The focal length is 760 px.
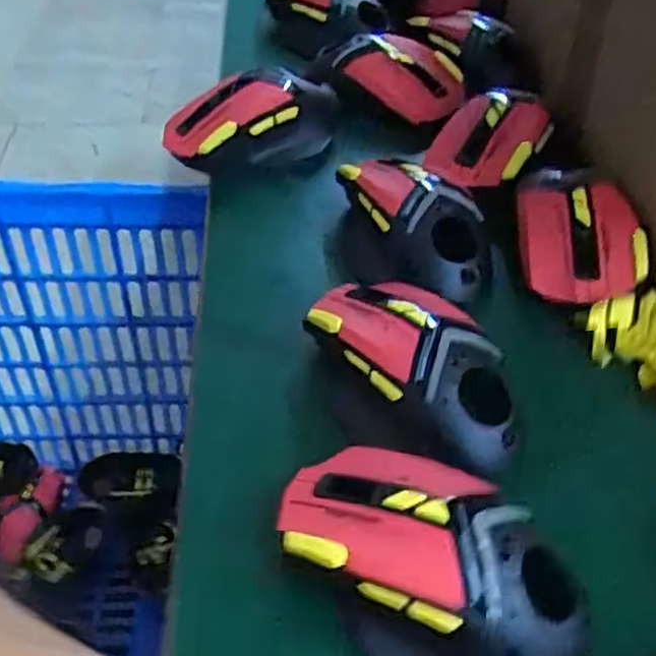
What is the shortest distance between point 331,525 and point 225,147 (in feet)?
0.893

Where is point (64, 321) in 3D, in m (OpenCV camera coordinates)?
(-0.258, -0.006, 0.750)

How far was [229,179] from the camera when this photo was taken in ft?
1.539

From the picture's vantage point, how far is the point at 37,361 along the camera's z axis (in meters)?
0.794

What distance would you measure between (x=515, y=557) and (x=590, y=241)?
0.208 metres

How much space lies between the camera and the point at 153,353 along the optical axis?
2.596 ft

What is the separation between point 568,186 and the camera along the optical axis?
0.410 metres

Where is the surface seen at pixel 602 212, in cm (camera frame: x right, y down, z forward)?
(14.6, -6.1, 40.0)

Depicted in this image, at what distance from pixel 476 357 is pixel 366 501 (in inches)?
3.25

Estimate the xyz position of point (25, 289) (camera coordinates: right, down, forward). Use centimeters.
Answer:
(-28.5, -3.6, 72.5)

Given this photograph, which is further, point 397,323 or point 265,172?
point 265,172

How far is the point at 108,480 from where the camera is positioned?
87.9 centimetres

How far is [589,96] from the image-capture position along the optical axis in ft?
1.669

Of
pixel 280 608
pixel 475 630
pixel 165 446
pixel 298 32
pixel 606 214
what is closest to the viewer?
pixel 475 630

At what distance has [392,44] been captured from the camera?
533 mm

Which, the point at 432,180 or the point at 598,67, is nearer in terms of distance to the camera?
the point at 432,180

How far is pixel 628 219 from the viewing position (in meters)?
0.399

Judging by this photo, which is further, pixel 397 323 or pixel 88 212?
pixel 88 212

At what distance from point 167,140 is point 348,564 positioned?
319 mm

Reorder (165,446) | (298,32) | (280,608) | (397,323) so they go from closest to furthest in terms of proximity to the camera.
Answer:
(280,608) → (397,323) → (298,32) → (165,446)

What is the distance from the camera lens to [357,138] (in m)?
0.482

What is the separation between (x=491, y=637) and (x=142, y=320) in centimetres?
57.2

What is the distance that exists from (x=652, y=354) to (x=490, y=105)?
19.9 centimetres
